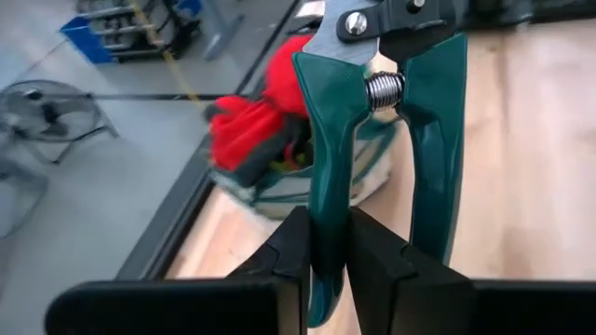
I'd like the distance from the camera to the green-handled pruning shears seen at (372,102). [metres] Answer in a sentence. From the viewpoint of this photo, the green-handled pruning shears seen at (372,102) is 0.091 m away.
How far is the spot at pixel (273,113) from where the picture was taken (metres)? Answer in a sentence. Measured from the camera, the spot at pixel (273,113) is 0.253 m away.
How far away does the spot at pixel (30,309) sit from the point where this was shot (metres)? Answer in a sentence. The camera sees the spot at pixel (30,309) at a depth of 1.528 m.
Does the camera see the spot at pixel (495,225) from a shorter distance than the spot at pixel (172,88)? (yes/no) Yes.
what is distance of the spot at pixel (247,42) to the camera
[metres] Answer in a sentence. From where the picture was taken, the spot at pixel (247,42) is about 2.566 m away.
